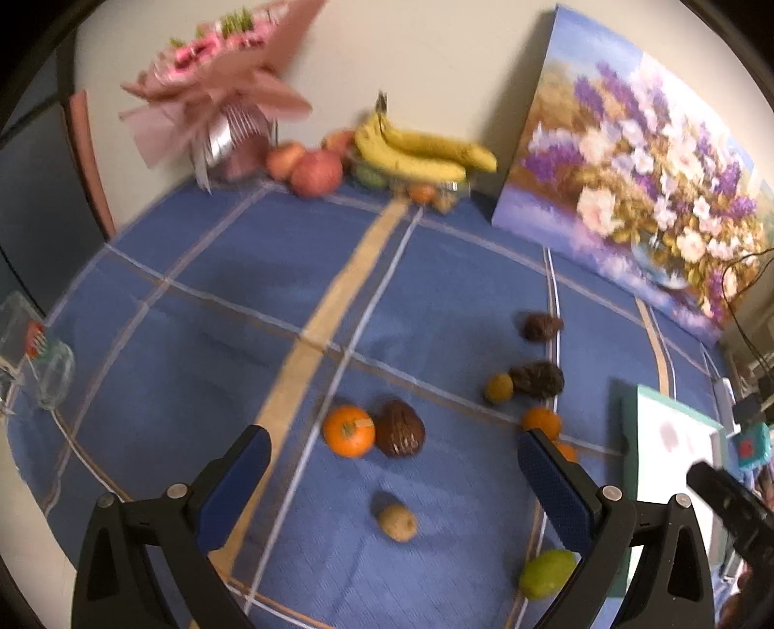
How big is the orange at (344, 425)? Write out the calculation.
True span ≈ 3.6 cm
Edges: (333, 410), (365, 452)
Span in pixels = sqrt((365 - 333)^2 + (452 - 410)^2) = 53 px
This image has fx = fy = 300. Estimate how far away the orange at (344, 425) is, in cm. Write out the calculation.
Depth = focal length * true span / span in pixels = 300 * 3.6 / 53 = 20.4 cm
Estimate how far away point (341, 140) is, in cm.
38.3
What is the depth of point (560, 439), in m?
0.23
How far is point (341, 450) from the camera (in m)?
0.19
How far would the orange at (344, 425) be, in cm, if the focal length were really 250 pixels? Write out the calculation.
Depth = focal length * true span / span in pixels = 250 * 3.6 / 53 = 17.0 cm
